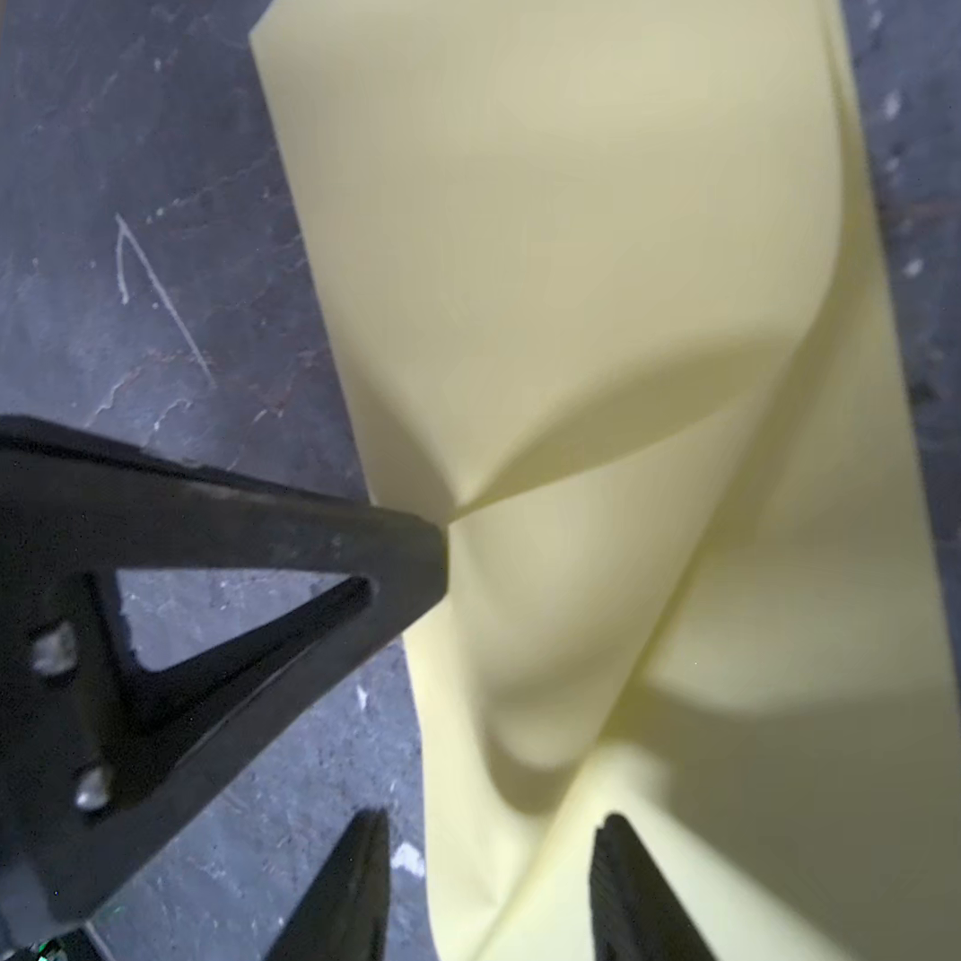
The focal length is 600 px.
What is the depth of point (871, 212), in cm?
7.3
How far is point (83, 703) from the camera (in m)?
0.086
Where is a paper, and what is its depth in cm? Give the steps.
Position in the image: (571, 136)
Edge pixels: (448, 527), (913, 447)
Span in pixels = sqrt((913 - 448)^2 + (527 - 447)^2) = 472 px
Real span: about 7.7 cm
Depth = focal length * real span / span in pixels = 600 * 7.7 / 472 = 9.8 cm
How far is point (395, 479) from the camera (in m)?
0.130
